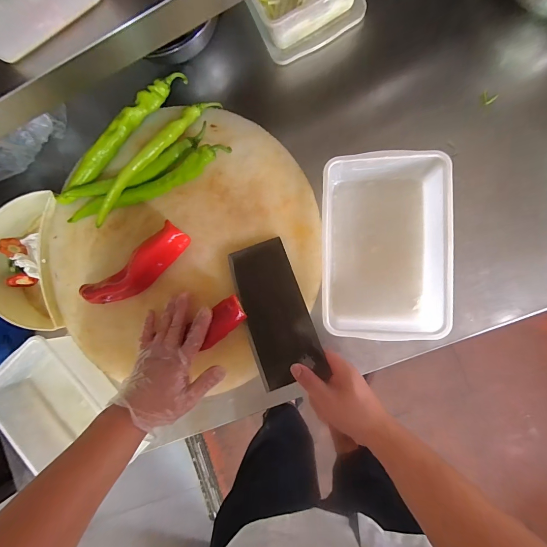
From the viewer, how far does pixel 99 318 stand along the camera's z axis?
497 mm

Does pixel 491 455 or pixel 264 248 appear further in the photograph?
pixel 491 455

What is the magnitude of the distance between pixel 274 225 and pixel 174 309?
0.664 ft

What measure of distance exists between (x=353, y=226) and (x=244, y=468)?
681mm

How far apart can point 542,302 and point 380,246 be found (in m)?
0.266

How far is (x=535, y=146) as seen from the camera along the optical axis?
0.469 meters

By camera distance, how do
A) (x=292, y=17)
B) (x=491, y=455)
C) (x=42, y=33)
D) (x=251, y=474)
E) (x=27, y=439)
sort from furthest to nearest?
1. (x=491, y=455)
2. (x=251, y=474)
3. (x=27, y=439)
4. (x=292, y=17)
5. (x=42, y=33)

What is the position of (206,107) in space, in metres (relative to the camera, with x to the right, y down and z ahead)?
(-0.109, -0.269, 0.480)

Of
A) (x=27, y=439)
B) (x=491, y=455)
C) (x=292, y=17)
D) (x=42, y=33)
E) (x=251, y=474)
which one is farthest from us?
(x=491, y=455)

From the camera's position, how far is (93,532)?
1425mm

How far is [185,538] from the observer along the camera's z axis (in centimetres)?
155.1

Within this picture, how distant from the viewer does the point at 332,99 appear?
538mm

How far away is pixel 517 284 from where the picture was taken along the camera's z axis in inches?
18.60

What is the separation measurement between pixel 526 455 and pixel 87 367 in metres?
1.634

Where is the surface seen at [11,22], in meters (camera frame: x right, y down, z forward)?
(-0.275, -0.264, 0.311)

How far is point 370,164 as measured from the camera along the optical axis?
435 mm

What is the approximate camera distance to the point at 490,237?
0.472 metres

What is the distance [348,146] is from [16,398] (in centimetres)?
76.1

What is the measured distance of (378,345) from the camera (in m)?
0.498

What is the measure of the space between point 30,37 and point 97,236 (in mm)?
271

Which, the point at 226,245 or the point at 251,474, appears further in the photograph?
the point at 251,474

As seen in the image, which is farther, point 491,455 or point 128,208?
point 491,455

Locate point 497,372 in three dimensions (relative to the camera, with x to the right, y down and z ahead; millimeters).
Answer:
(931, 410, 1229)
